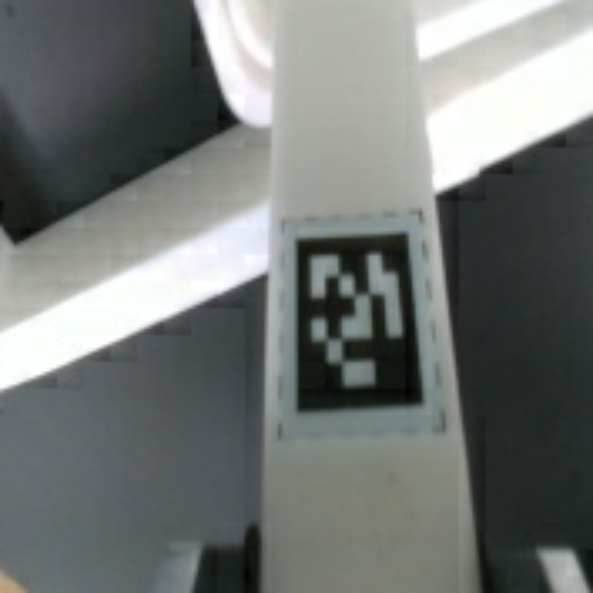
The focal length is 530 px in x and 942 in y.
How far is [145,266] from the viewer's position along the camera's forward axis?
21.1cm

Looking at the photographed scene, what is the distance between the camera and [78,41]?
0.664ft

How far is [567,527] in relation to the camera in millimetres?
374

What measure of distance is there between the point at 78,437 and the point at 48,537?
0.093 meters

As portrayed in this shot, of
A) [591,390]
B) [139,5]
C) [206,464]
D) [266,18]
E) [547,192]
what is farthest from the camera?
[206,464]

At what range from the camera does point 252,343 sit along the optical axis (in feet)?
0.927

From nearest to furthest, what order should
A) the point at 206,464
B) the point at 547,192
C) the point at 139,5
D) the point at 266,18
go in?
the point at 266,18, the point at 139,5, the point at 547,192, the point at 206,464

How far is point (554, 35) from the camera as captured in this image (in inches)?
6.37

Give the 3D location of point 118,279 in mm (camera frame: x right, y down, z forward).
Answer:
(-70, -4, 214)

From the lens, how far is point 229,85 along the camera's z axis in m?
0.166

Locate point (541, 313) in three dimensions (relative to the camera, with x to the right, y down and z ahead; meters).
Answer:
(0.126, 0.005, 0.266)

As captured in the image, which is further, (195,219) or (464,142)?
(195,219)

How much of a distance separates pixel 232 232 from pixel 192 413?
0.130 metres

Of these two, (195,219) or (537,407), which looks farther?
(537,407)

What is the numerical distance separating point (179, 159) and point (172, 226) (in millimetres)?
22

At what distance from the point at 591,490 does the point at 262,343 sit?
0.775 feet

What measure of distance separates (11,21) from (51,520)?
23.9 cm

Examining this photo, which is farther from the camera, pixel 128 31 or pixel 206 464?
pixel 206 464

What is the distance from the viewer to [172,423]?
12.56 inches

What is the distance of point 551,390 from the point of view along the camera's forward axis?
296 mm

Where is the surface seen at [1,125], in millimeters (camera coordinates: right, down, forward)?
(-118, -38, 221)

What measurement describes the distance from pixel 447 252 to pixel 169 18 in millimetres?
136

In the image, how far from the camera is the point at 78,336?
9.09 inches
